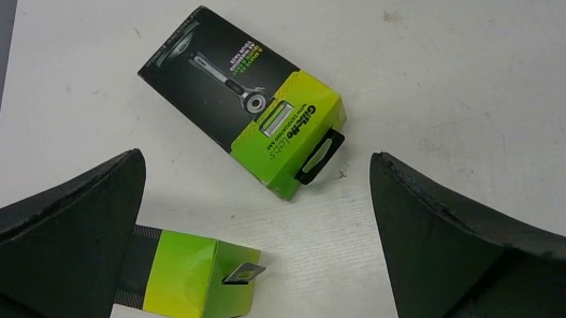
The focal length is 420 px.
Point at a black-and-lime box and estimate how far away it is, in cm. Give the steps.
Position in the image: (266, 111)
Endpoints: (213, 139), (284, 58)
Size in the image = sqrt((284 - 213)^2 + (139 - 58)^2) = 108 px
Actual size: about 9.5 cm
Depth = focal length * actual size / size in the image = 420 * 9.5 / 108 = 36.9 cm
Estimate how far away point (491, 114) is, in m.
0.365
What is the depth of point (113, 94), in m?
0.481
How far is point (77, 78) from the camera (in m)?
0.505
